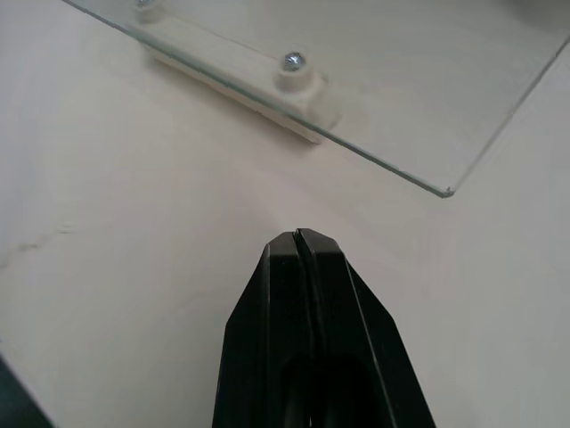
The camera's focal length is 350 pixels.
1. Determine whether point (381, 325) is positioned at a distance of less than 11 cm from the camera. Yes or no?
Yes.
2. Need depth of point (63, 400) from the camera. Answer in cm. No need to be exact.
11 cm.
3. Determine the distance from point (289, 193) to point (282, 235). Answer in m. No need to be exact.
0.04 m.
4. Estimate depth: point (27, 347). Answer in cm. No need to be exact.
13 cm.
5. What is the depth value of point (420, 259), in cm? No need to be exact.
11 cm.
